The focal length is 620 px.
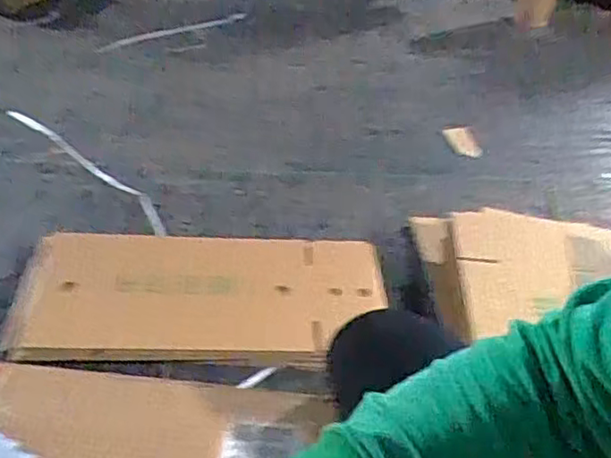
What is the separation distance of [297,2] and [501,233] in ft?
4.39

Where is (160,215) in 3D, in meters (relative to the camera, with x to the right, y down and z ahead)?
(-0.282, -0.027, 1.202)

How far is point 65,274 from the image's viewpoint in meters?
0.99

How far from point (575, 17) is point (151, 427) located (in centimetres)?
213.5

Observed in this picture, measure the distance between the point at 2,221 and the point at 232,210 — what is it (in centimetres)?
43.6

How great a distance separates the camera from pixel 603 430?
323 millimetres

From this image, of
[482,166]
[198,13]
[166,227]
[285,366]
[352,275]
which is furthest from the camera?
[198,13]

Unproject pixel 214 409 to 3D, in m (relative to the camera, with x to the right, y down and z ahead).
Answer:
(-0.094, 0.185, 0.638)

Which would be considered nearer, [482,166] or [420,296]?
[420,296]

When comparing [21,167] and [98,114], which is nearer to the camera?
[21,167]

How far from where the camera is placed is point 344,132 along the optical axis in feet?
5.09

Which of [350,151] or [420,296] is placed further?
[350,151]

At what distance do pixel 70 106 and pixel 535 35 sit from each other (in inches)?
60.44

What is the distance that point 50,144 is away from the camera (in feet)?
4.33

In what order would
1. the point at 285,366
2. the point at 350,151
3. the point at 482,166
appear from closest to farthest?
the point at 285,366 < the point at 482,166 < the point at 350,151

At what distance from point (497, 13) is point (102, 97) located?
4.577ft

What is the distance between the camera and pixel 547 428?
0.33 meters

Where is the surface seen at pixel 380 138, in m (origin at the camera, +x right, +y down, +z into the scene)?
(0.192, -0.233, 1.615)

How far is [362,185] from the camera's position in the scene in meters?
1.37

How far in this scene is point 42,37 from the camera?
168.0 centimetres

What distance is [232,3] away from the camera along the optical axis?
2.29m

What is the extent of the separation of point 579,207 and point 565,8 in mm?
1152

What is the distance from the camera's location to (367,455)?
0.30 meters
